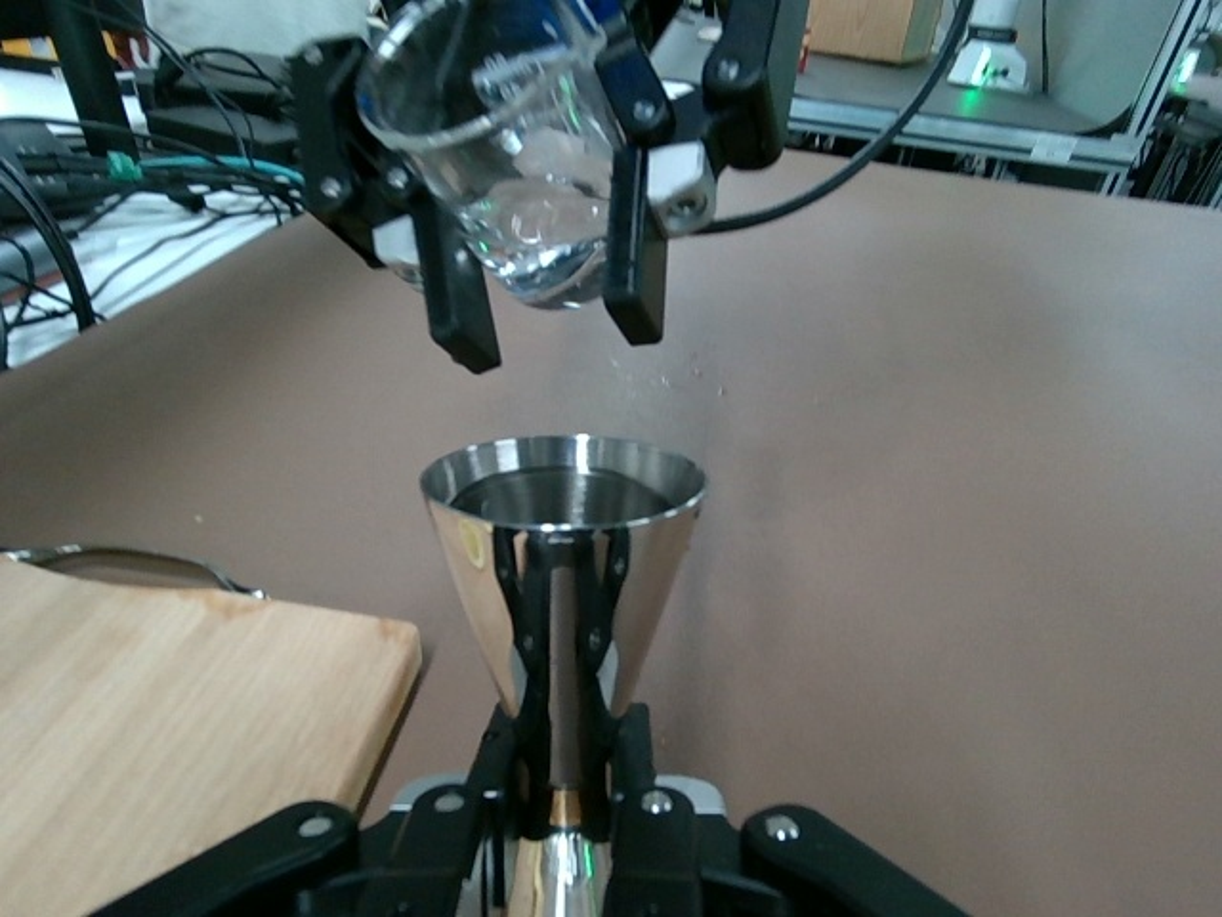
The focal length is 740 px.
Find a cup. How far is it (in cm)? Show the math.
Location: (482, 90)
Edge pixels: (401, 153), (613, 153)
Apparent span = 613 - 401 = 212 px
True span ≈ 5.0 cm
Distance from the camera = focal length * true span / apparent span = 740 * 5.0 / 212 = 17.5 cm
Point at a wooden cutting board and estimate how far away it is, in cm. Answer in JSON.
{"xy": [172, 715], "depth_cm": 22.6}
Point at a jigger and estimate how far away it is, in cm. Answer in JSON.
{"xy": [562, 530], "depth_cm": 10.1}
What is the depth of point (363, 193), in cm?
20.5
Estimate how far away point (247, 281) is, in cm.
54.0
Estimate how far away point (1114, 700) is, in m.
0.29
